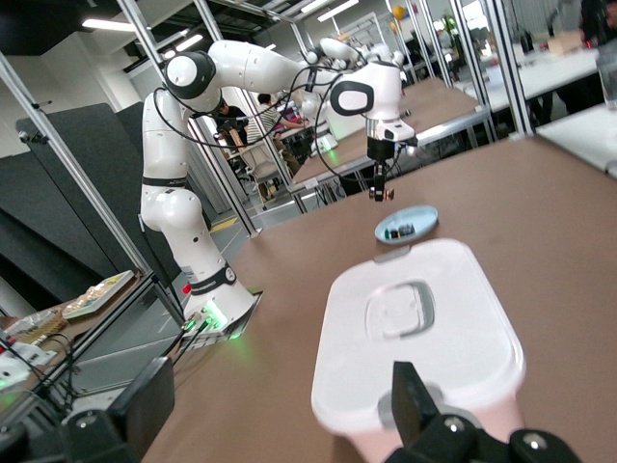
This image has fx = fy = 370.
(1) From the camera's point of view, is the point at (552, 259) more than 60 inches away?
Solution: no
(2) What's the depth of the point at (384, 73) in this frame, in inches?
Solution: Estimated at 33.1 inches.
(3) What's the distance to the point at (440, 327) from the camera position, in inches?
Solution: Close to 17.3 inches.
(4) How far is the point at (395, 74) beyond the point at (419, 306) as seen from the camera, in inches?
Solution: by 14.2 inches
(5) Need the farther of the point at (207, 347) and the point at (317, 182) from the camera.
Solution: It's the point at (317, 182).
